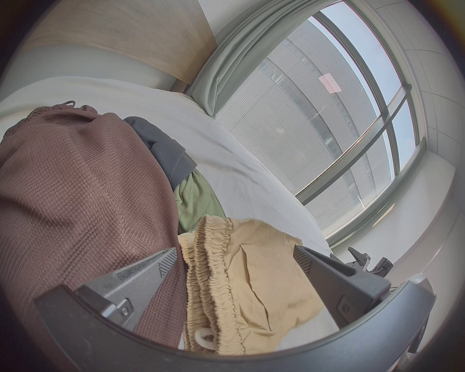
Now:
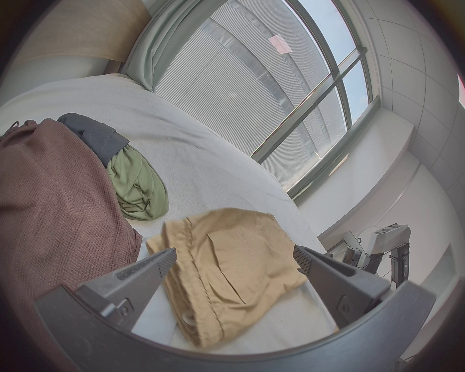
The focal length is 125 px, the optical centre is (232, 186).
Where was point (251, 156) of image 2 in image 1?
[295, 196]
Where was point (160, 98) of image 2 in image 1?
[219, 126]
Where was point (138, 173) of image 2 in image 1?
[207, 205]
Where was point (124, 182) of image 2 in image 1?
[190, 212]
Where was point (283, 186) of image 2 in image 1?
[322, 230]
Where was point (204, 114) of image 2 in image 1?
[256, 147]
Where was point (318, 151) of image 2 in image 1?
[362, 198]
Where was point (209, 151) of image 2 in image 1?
[262, 188]
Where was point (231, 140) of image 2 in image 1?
[277, 176]
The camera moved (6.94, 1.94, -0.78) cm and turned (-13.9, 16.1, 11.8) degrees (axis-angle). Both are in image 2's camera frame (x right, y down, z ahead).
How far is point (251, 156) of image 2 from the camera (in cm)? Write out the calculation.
Same point in image 1: (295, 196)
Lens distortion: small
Corrected for the turn = (295, 196) rotated by (13.9, -16.1, -11.8) degrees = (254, 157)
Parallax in x = 254 − 251 = 3 px, too small to triangulate
Depth by eye ≈ 155.6 cm
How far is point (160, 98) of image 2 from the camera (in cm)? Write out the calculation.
Same point in image 1: (219, 126)
Lens distortion: too large to triangulate
Depth by eye ≈ 69.9 cm
